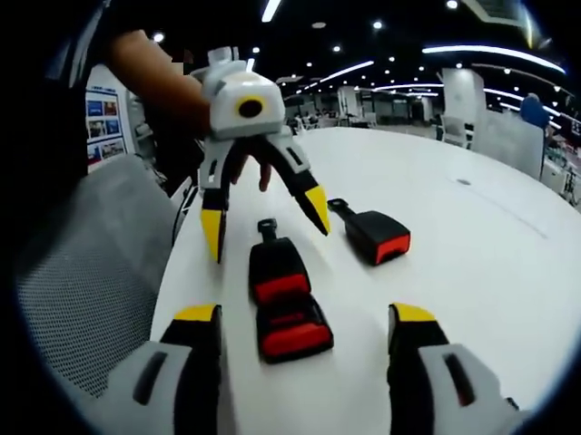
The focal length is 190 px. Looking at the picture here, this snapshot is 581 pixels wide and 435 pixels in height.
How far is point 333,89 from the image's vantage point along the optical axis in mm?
5057

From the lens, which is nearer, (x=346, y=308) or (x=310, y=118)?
(x=346, y=308)

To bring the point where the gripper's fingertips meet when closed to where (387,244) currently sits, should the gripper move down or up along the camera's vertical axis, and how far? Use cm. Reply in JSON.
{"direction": "up", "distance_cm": 4.1}

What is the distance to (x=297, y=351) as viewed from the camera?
0.335 feet

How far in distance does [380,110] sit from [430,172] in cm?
601.0

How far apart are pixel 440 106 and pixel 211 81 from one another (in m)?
6.13

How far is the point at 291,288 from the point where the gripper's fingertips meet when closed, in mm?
23

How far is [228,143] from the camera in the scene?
18.1 cm

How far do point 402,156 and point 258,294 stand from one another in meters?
0.59

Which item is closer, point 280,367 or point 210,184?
point 280,367

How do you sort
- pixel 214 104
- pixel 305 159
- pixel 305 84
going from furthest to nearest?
pixel 305 84, pixel 305 159, pixel 214 104

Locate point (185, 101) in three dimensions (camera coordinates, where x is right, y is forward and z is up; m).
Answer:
(-0.165, 0.208, 0.179)

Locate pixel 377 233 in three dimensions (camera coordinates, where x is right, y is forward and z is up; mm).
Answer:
(79, 176, -11)

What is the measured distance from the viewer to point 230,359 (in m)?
0.11

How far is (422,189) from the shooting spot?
0.998 feet

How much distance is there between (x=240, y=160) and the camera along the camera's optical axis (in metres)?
0.22

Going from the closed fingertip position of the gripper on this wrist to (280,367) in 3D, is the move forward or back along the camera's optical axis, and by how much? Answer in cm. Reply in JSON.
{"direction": "back", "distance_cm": 1.8}

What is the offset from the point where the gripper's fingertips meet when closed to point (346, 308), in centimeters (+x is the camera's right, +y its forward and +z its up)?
(3.7, 1.8, -1.0)

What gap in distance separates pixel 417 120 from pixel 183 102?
20.822 feet

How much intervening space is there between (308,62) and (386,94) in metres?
2.57

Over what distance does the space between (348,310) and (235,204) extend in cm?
29.6

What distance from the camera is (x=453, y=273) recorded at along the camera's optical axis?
141 millimetres

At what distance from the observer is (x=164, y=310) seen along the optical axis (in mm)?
155

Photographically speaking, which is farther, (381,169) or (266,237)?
(381,169)

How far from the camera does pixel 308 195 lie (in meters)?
0.19

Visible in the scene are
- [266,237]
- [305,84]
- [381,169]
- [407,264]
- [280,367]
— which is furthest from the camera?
[305,84]

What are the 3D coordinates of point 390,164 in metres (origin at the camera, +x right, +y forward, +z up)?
(0.253, 0.455, 0.155)
